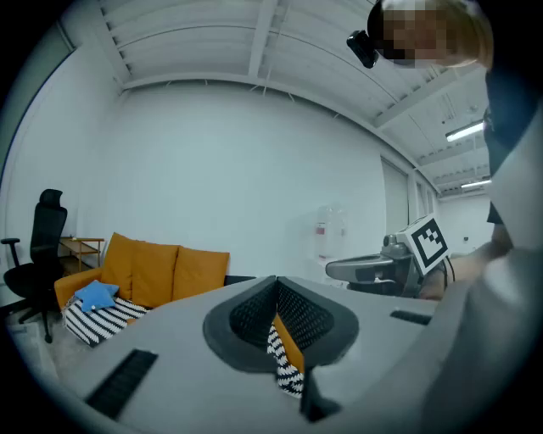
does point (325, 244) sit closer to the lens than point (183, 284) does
no

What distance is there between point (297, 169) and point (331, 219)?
approx. 587 millimeters

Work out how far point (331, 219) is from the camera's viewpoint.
approx. 1009 millimeters

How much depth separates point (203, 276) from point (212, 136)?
approx. 261 millimeters

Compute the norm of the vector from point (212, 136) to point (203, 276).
approx. 1216 millimeters

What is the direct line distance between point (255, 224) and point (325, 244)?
approx. 601 millimeters

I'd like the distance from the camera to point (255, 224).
approx. 1071 millimeters

